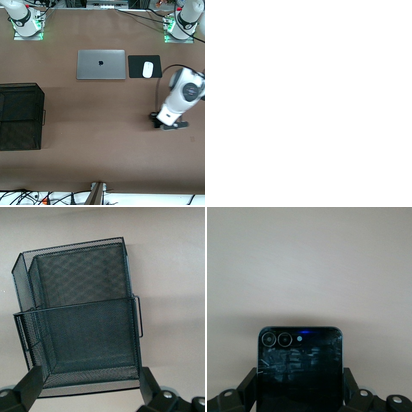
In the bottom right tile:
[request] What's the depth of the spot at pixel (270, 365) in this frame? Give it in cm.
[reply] Approx. 13.5 cm
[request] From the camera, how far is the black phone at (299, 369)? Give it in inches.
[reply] Approx. 5.3 in
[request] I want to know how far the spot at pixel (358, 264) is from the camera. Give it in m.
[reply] Approx. 0.232 m
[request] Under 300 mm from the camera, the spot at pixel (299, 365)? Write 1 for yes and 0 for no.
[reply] 1
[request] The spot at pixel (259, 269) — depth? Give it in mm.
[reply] Approx. 225 mm
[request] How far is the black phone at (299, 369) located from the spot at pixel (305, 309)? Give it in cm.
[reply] Approx. 10.9 cm
